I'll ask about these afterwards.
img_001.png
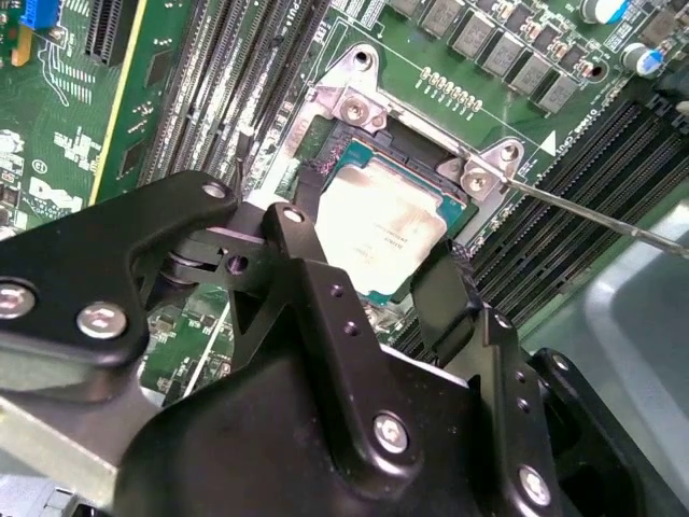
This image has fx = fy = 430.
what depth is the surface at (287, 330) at about 9 cm
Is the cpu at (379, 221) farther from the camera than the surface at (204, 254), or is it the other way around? the cpu at (379, 221)
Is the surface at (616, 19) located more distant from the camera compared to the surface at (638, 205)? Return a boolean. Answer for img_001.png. false
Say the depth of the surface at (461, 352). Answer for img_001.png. about 11 cm
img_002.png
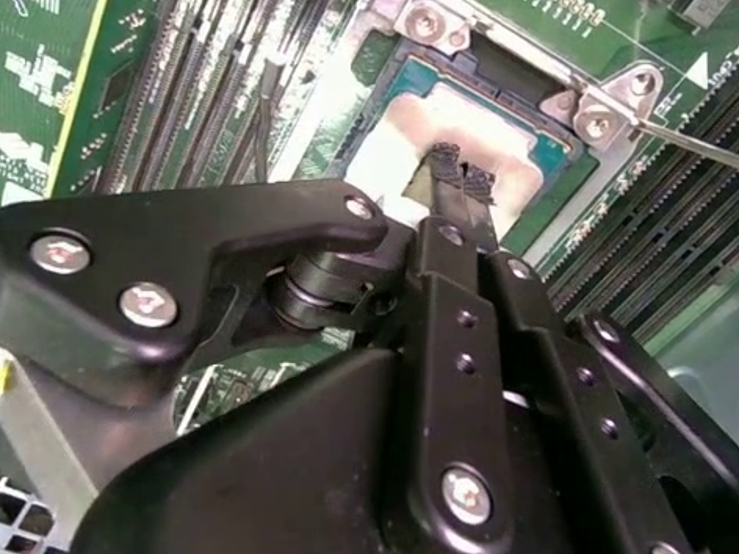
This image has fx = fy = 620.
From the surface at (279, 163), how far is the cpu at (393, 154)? about 3 cm
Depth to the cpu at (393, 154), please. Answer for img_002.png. about 15 cm
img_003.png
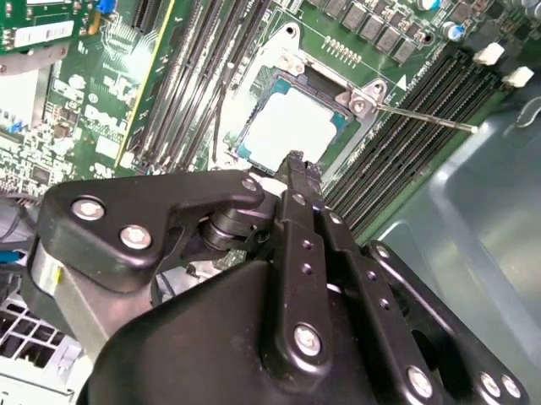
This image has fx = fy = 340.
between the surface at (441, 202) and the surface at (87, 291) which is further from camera the surface at (441, 202)
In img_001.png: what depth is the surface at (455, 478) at about 7 cm
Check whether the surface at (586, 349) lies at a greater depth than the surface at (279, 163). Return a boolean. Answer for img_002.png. false
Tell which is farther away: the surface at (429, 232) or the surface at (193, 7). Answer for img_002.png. the surface at (193, 7)
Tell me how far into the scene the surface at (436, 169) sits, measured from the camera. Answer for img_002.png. about 14 cm
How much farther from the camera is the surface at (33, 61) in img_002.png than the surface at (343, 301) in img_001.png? 7 cm
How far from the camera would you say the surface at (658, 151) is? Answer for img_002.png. about 15 cm
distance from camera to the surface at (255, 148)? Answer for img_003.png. about 20 cm
